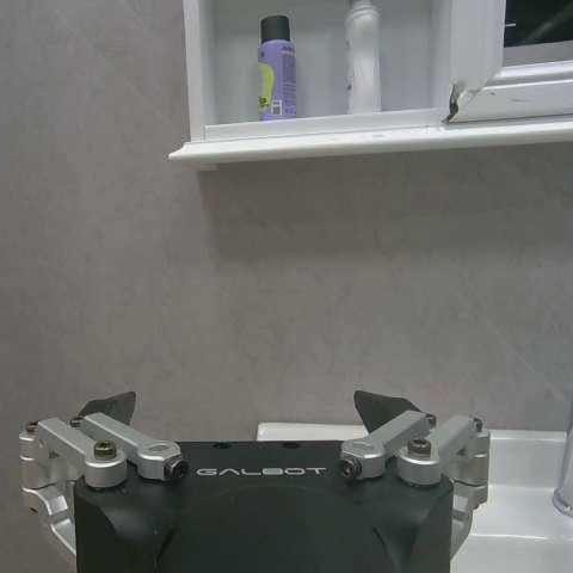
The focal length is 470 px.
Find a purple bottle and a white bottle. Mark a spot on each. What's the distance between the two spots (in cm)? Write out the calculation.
Purple bottle: pixel (276, 50), depth ≈ 54.1 cm
White bottle: pixel (361, 24), depth ≈ 52.6 cm
Offset in the image plane ≈ 9.6 cm
Depth offset = 54.1 − 52.6 = 1.5 cm
Straight-line distance = √(offset in the image plane² + depth offset²) = √(9.6² + 1.5²) = 9.7 cm
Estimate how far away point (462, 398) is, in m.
0.640
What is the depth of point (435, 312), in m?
0.626
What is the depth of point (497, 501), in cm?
59.6
